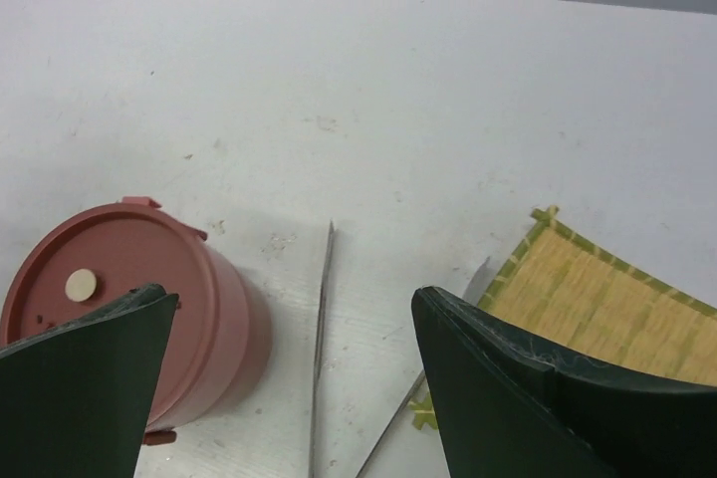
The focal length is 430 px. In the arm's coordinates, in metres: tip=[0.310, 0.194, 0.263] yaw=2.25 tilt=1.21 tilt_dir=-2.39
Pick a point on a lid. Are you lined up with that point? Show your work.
Lid: at (121, 246)
Spot straight below the gripper: (348, 351)
Gap right in the picture ≈ -0.133 m
Gap up in the picture ≈ 0.057 m
Picture right, in the arm's axes = (cos(yaw), sin(yaw)) = (cos(2.25), sin(2.25)) = (-0.628, 0.778)
Picture up, in the arm's axes = (-sin(yaw), cos(yaw)) = (-0.778, -0.628)
Move = gap right × picture right + gap up × picture up = -0.133 × (-0.628, 0.778) + 0.057 × (-0.778, -0.628) = (0.039, -0.139) m
Target = tip + move = (0.310, 0.194) + (0.039, -0.139) = (0.349, 0.055) m
Length of the move = √(0.039² + (-0.139)²) = 0.144 m
Lined up (within 0.02 m)? 0.144 ≥ 0.02, so no
